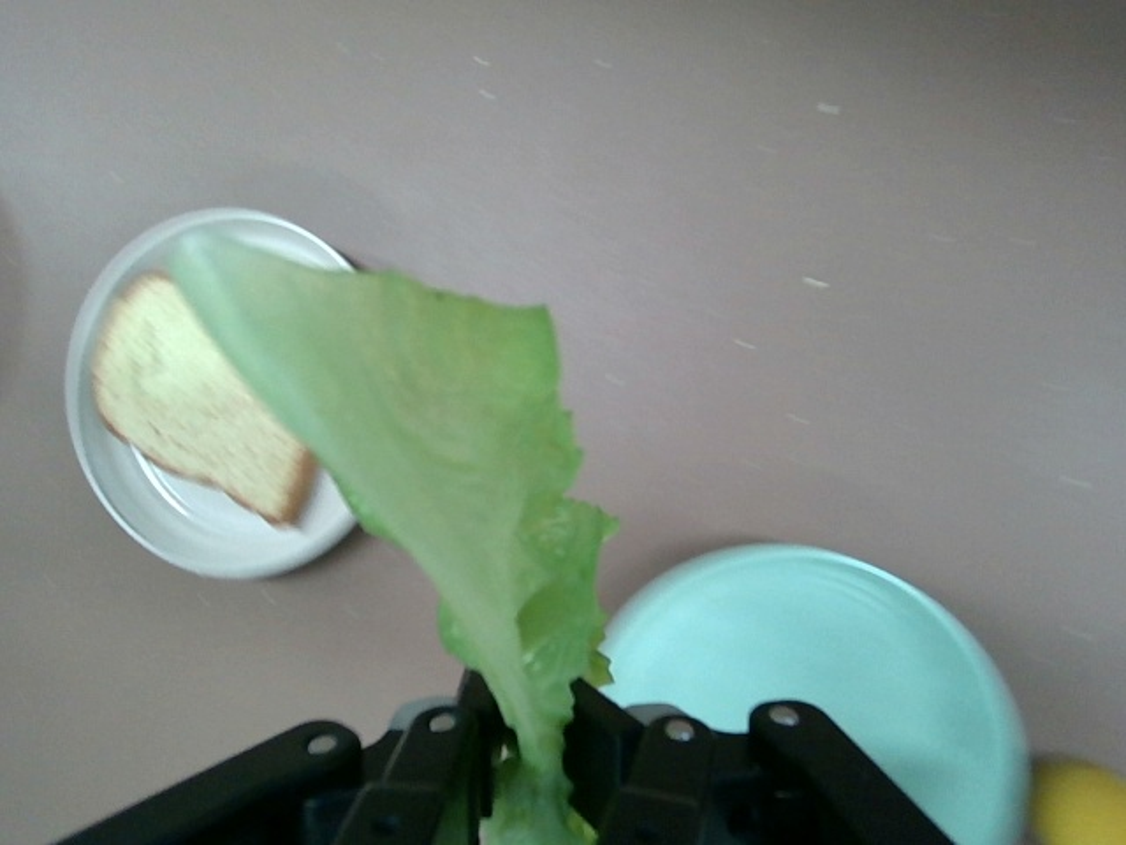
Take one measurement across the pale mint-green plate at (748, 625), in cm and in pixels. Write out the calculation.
Physical size ≈ 20.0 cm
Edge pixels: (641, 592), (1026, 750)
Size in pixels = √((1026 - 641)² + (750 - 592)²) = 416 px
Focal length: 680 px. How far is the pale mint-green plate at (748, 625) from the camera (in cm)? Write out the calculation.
Distance from the camera = focal length × physical size / size in pixels = 680 × 20.0 / 416 = 32.7 cm
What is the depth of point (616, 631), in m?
0.338
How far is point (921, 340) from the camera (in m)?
0.334
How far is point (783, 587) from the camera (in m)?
0.336
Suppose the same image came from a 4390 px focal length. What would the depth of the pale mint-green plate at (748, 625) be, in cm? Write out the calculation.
Distance from the camera = focal length × physical size / size in pixels = 4390 × 20.0 / 416 = 211.1 cm
